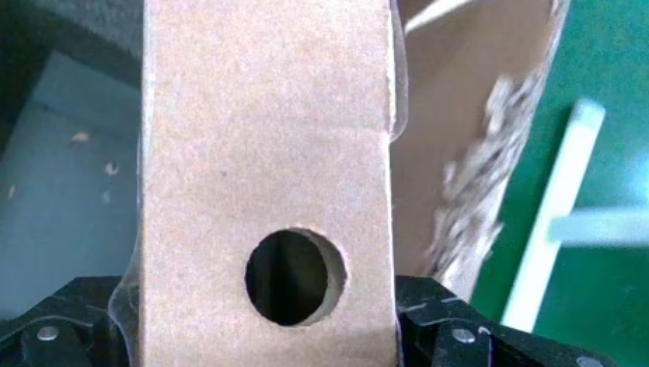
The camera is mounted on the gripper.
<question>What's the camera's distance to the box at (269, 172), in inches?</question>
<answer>~4.7in</answer>
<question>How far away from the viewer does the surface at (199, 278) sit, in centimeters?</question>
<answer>~11.3cm</answer>
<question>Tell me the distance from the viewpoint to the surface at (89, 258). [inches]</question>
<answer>~17.5in</answer>
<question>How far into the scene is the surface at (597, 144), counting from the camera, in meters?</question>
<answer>~0.945m</answer>
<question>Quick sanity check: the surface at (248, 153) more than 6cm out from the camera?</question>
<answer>Yes</answer>
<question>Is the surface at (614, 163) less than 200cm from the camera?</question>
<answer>Yes</answer>
